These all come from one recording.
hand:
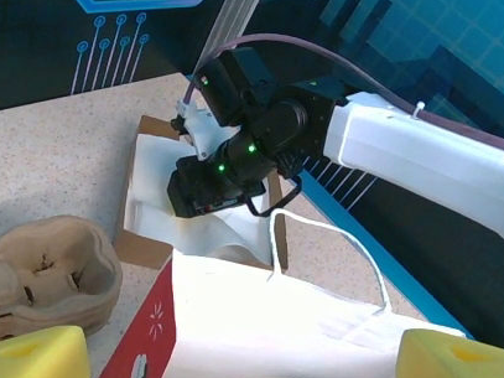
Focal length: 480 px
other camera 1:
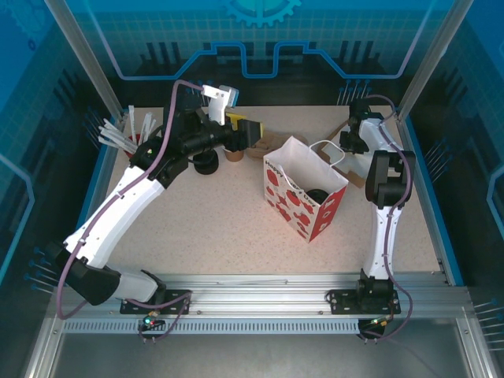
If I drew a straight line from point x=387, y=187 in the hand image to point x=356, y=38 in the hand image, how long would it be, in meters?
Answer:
I get 0.237 m.
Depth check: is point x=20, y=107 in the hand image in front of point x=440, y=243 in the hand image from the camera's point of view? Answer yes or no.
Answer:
yes
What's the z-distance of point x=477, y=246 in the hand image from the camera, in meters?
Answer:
Around 0.710 m.
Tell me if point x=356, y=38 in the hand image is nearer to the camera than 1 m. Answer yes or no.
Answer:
yes
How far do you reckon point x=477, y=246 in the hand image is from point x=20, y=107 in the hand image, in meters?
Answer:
My estimate is 0.677 m.
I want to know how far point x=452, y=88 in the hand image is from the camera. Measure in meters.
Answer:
0.663 m or so.
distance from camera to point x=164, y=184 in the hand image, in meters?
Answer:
Roughly 0.640 m.
